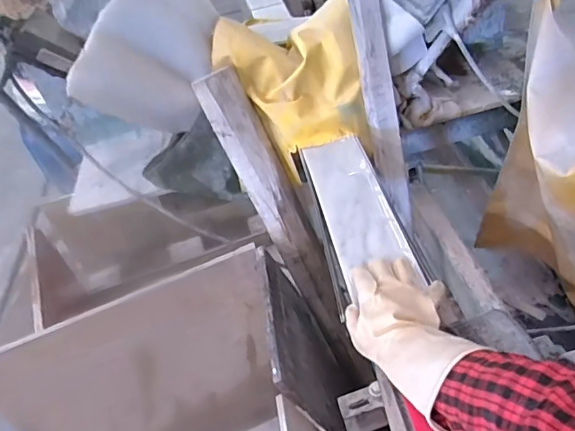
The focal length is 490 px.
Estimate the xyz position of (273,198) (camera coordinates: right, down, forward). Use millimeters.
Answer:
(-23, -34, 975)

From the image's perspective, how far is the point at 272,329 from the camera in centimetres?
85.7

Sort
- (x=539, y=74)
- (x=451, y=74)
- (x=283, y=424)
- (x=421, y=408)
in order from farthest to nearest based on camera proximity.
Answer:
1. (x=451, y=74)
2. (x=539, y=74)
3. (x=283, y=424)
4. (x=421, y=408)

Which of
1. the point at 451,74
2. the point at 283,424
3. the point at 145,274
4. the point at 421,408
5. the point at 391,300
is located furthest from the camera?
the point at 145,274

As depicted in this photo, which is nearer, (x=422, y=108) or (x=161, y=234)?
(x=422, y=108)

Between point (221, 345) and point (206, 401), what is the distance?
15.8 cm

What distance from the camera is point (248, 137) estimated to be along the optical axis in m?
0.929

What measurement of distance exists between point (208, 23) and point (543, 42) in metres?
0.654

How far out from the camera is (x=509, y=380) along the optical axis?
1.121 ft

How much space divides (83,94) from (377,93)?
1.668 ft

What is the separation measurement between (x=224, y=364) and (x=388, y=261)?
64.2 centimetres

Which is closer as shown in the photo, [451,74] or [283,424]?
[283,424]

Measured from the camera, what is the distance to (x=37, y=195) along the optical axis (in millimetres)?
2415

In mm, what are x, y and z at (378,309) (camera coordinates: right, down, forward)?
(105, 107, 553)

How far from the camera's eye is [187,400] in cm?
117.3

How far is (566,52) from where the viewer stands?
2.908 ft

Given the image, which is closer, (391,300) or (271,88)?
(391,300)

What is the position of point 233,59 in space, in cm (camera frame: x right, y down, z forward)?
(-9.4, -28.6, 92.8)

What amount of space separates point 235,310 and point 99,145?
19.04 inches

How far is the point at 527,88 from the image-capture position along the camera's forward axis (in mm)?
954

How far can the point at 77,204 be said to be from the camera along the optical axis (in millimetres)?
1043

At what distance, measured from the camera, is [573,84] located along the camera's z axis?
0.889 meters

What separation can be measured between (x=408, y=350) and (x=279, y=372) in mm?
359
